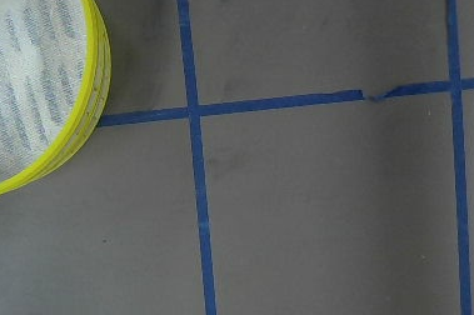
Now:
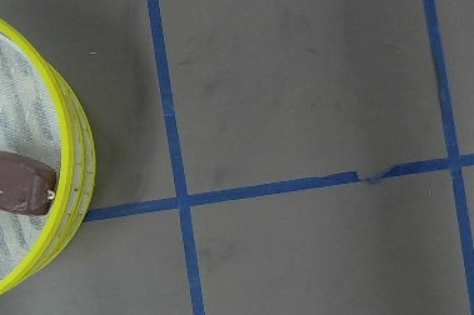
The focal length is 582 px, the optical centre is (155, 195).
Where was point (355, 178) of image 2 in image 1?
[360, 96]
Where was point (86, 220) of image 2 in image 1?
[99, 125]
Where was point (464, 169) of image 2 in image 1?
[464, 92]
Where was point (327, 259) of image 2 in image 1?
[327, 173]
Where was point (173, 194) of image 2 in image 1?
[184, 103]
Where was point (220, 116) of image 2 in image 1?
[234, 29]
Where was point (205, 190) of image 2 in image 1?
[216, 101]
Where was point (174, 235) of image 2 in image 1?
[183, 144]
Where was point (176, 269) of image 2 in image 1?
[184, 176]
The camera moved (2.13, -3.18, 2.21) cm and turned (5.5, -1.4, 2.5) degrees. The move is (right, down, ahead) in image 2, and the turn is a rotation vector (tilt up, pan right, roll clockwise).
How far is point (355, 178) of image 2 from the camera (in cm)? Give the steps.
Same point in image 1: (360, 96)
Lens distortion: small
Corrected for the turn = (360, 96) rotated by (-5.5, 1.4, -2.5) degrees = (370, 143)
Disparity in y = 143 - 178 = -35 px
Pixels from centre = 143 - 195 = -52 px
Depth = (focal length × move down - pixels from centre × move ahead) / disparity = (582 × (-3.18) - (-52) × 2.21) / (-35) = (-1850.76 - (-114.92)) / (-35) = -1735.84 / (-35) = 49.6 cm
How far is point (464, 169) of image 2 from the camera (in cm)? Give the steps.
Same point in image 1: (464, 92)
Lens distortion: small
Corrected for the turn = (464, 92) rotated by (-5.5, 1.4, -2.5) degrees = (475, 134)
Disparity in y = 134 - 169 = -35 px
Pixels from centre = 134 - 195 = -61 px
Depth = (focal length × move down - pixels from centre × move ahead) / disparity = (582 × (-3.18) - (-61) × 2.21) / (-35) = (-1850.76 - (-134.81)) / (-35) = -1715.95 / (-35) = 49.0 cm
